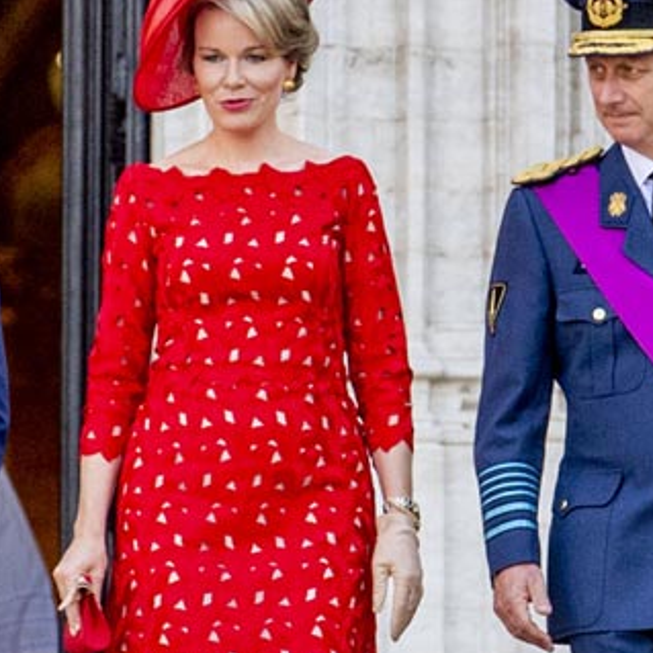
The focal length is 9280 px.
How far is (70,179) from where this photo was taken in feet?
68.7

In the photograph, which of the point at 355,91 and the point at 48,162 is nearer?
the point at 355,91

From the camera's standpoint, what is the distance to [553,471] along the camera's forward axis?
20.0 meters

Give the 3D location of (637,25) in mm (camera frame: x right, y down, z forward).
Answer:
(503, -486, 14983)

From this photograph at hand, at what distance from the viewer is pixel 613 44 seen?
15.0 metres

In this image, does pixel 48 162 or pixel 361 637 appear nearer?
pixel 361 637

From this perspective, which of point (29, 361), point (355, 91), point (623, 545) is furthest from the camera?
point (29, 361)

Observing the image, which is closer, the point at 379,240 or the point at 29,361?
the point at 379,240

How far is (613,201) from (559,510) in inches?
20.4

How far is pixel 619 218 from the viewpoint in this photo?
15.1m

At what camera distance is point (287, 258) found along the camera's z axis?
1510 centimetres

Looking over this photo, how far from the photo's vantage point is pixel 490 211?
20093 millimetres

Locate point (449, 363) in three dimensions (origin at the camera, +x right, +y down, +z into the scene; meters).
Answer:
(0.26, 0.08, 19.87)

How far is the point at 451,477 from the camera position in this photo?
64.8 feet

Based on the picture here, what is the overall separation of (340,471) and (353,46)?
509cm

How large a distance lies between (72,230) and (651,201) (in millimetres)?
5871

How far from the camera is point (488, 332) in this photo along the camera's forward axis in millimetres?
15233

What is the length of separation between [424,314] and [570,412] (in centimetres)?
469

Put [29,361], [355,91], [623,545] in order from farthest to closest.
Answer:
[29,361]
[355,91]
[623,545]

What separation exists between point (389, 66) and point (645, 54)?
510cm

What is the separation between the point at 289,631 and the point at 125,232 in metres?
0.84

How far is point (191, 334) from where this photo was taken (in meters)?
15.1

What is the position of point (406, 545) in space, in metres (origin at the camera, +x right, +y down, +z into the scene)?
(0.13, 0.35, 14.93)
